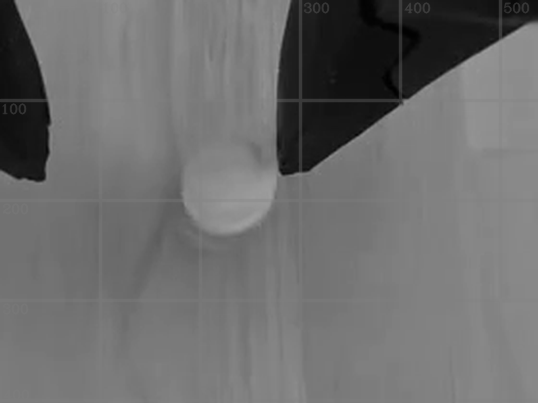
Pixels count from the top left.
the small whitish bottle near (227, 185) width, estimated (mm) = 18
